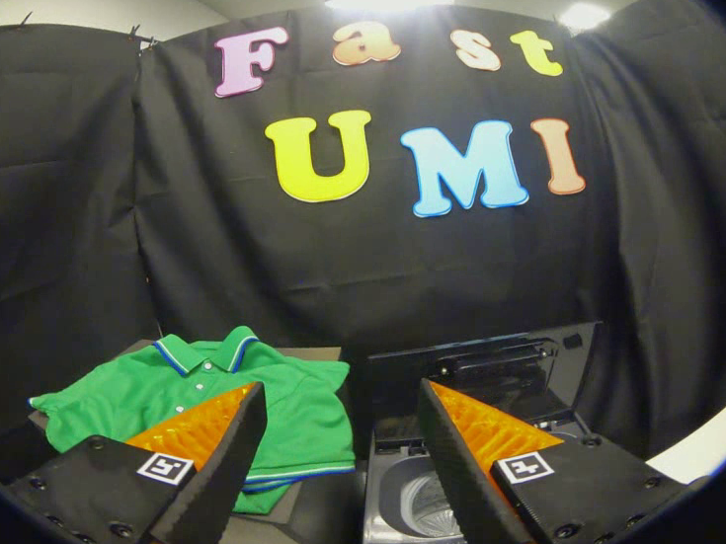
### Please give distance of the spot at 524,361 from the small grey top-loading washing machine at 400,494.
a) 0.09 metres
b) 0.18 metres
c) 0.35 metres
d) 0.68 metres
c

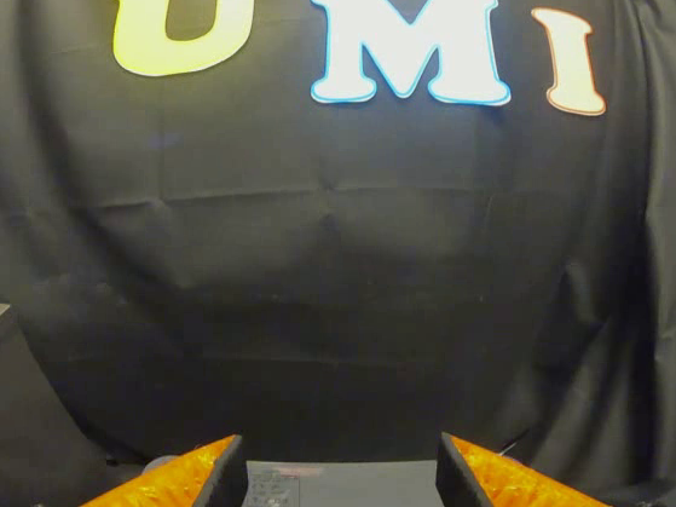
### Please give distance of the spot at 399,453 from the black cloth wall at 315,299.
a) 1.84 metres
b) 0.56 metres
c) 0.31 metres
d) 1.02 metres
b

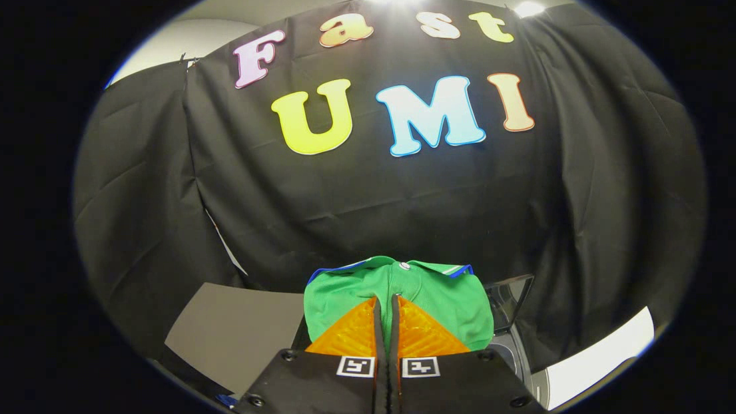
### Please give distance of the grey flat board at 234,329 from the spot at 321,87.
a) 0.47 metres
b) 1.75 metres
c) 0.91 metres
c

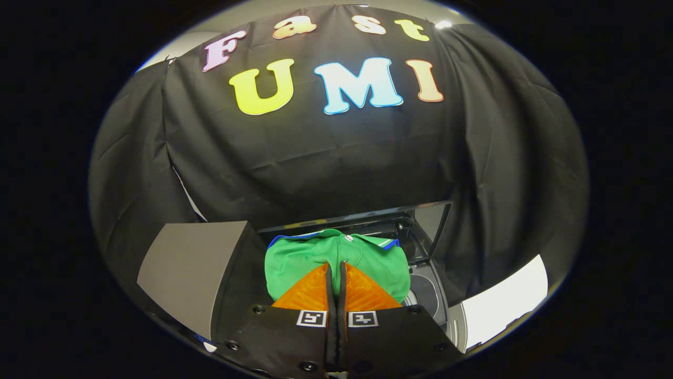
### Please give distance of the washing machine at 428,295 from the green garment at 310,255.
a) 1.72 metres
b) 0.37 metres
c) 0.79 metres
b

